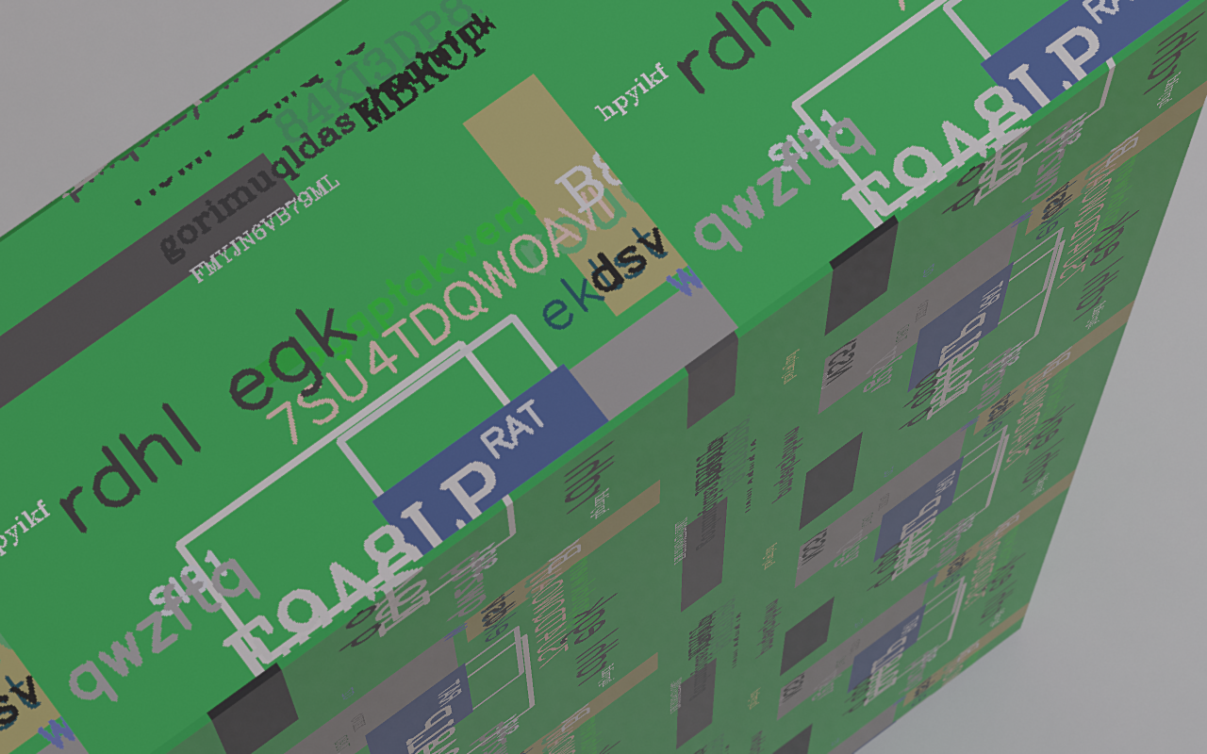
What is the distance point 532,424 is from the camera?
17.52 inches

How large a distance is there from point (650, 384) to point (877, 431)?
9.1 centimetres

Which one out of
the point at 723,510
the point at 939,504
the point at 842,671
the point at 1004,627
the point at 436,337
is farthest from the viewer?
the point at 1004,627

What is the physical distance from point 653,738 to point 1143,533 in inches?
6.82

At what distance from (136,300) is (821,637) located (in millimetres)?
200

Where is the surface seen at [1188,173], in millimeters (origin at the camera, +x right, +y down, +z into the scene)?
(108, -37, 771)

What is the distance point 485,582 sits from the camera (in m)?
0.464

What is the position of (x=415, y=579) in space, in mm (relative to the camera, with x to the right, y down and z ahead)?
(-20, 21, 443)

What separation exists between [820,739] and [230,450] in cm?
27.3

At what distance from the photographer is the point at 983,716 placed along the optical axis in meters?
0.740

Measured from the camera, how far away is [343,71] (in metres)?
0.457

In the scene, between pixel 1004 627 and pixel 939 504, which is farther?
pixel 1004 627

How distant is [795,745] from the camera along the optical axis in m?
0.690

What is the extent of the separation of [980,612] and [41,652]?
290mm

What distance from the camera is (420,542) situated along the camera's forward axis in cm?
44.1

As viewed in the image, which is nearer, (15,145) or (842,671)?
(842,671)

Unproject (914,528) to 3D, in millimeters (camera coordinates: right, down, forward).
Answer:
(45, 22, 602)

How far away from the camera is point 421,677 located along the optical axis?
0.481m

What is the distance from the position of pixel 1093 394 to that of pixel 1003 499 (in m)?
0.029

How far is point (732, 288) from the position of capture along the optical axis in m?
0.449

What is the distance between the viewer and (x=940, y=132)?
0.454 meters

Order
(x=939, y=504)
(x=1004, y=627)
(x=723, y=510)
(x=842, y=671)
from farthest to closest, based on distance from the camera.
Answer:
(x=1004, y=627), (x=842, y=671), (x=939, y=504), (x=723, y=510)
